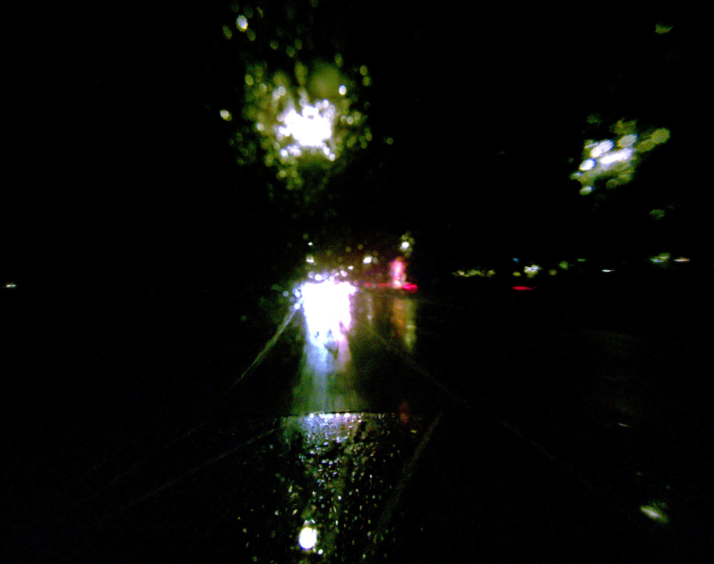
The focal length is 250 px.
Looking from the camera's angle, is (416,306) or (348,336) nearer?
(348,336)

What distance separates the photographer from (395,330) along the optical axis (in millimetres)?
8641

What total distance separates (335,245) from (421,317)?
27355 mm

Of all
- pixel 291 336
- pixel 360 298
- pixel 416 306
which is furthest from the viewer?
pixel 360 298

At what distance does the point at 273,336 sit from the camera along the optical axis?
8.03 m

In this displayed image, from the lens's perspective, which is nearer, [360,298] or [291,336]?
[291,336]

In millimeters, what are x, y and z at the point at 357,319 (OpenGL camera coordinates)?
(-21, -1620, -11615)

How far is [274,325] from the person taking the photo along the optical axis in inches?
381

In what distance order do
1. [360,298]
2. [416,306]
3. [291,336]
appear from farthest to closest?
[360,298] > [416,306] > [291,336]

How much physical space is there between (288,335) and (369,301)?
1327 cm

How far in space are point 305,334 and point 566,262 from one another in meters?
26.0

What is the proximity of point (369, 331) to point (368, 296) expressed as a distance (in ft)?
67.8

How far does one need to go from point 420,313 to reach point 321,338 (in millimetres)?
6350

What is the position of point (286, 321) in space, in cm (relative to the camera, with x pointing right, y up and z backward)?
(-316, -160, -1104)

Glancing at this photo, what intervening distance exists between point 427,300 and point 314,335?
12005 mm

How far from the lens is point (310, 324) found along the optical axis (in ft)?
35.4

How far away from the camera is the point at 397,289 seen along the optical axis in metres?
30.3

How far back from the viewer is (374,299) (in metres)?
24.2

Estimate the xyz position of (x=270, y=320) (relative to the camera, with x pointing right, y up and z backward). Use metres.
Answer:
(-3.98, -1.62, -11.41)

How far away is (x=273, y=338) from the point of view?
7.66 meters

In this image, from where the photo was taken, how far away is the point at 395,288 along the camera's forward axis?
30364 mm

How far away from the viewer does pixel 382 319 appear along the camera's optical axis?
37.1ft
